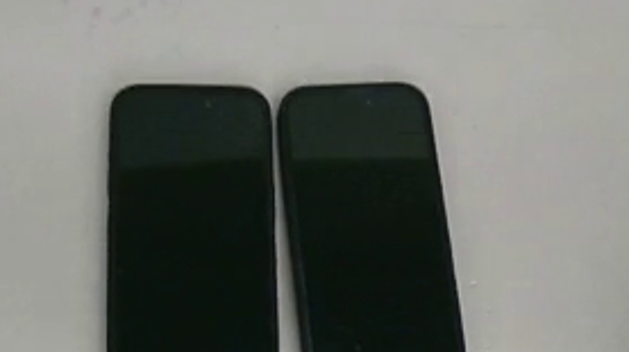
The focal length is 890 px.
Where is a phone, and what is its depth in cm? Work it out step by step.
Pixel: (378, 303)
Edges: (289, 246), (447, 227)
Size in pixels = √((447 - 289)² + (246 - 227)²) = 159 px
Physical size ≈ 7.6 cm
Distance from the camera = focal length × physical size / size in pixels = 890 × 7.6 / 159 = 42.5 cm
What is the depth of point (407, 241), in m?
0.425
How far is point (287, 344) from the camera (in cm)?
41.2
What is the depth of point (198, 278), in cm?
40.3
